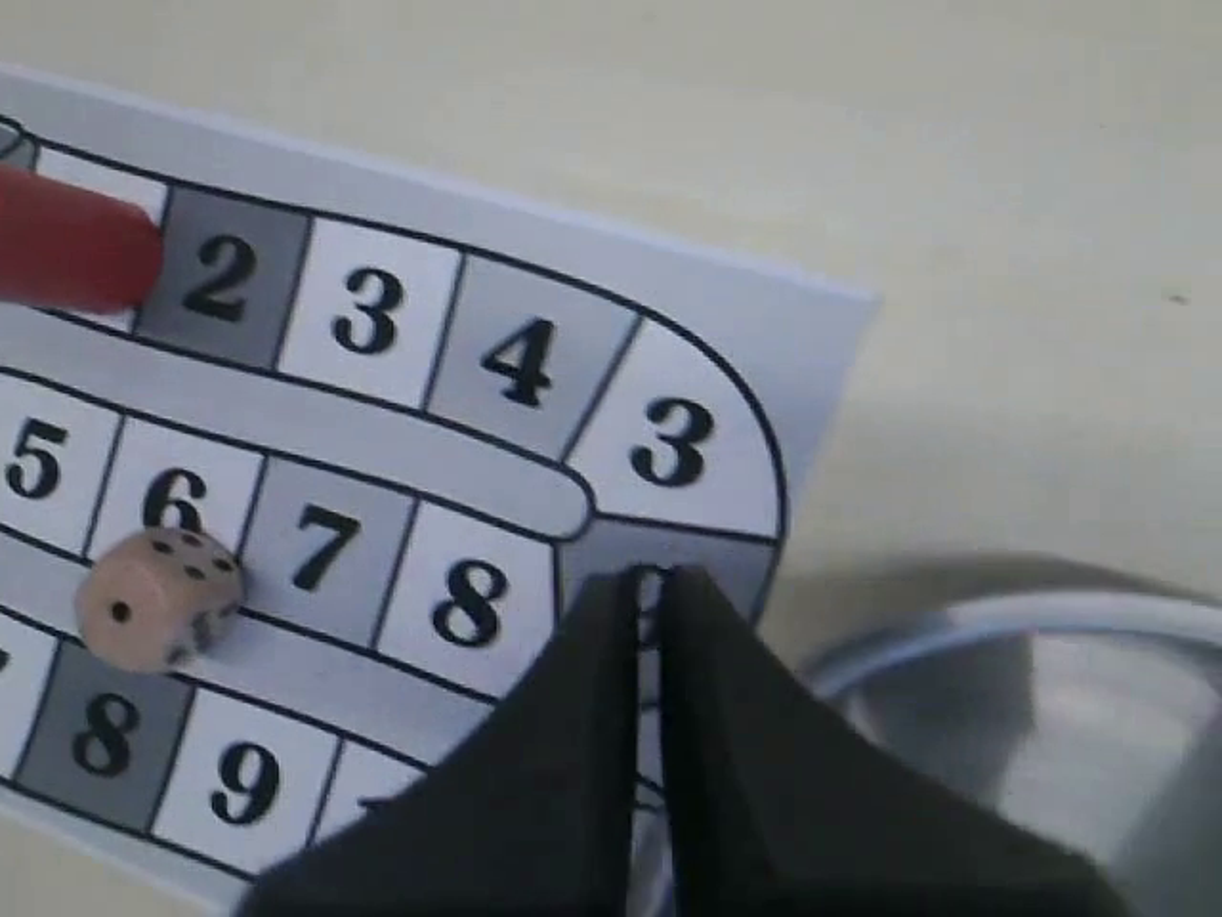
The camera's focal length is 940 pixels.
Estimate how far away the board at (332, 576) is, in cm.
25.5
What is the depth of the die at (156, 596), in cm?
24.4
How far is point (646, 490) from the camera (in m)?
0.235
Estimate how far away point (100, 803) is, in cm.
26.9
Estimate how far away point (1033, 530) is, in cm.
21.5
